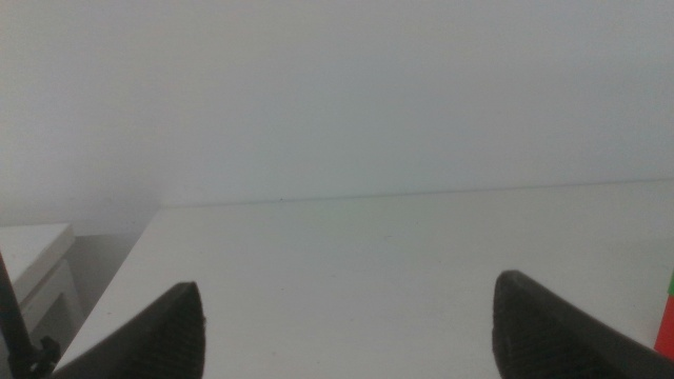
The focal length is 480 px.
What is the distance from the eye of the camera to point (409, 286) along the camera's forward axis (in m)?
0.47

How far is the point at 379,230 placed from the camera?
0.58 m

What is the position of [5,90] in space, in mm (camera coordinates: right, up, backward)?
(-406, 123, -587)

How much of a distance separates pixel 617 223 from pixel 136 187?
2.007ft

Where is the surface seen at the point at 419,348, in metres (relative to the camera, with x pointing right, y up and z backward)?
(0.067, -0.129, -0.388)

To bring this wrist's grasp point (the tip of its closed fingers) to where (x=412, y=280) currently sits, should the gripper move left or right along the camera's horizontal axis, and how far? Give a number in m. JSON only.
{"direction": "right", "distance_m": 0.072}

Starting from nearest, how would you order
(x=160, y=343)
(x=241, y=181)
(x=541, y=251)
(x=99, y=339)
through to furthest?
1. (x=160, y=343)
2. (x=99, y=339)
3. (x=541, y=251)
4. (x=241, y=181)

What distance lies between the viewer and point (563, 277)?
1.561ft

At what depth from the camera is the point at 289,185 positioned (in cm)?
65.6

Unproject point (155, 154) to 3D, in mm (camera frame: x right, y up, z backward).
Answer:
(-238, 47, -629)

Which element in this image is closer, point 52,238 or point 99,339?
point 99,339

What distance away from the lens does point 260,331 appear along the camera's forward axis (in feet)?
1.36

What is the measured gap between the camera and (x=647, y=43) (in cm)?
61.2

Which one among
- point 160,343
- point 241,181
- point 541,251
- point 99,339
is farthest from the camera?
point 241,181

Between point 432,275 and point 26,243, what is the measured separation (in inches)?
18.63

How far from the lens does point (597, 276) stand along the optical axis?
1.561 feet

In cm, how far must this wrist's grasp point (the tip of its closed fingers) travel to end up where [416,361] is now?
28.2

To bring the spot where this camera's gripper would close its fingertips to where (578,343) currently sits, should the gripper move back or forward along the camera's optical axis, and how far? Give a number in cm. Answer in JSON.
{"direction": "back", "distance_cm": 3.7}

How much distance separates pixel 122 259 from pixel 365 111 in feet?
1.32

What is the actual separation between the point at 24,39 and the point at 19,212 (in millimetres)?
233

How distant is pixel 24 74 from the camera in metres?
0.58

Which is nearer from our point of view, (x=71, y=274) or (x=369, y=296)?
(x=369, y=296)

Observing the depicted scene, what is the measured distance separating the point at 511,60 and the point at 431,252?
272 mm

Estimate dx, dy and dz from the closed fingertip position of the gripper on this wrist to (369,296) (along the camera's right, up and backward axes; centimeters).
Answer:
(2.7, -7.1, -33.8)

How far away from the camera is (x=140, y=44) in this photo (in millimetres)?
575

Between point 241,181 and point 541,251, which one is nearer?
point 541,251

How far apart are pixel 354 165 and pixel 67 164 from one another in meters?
0.38
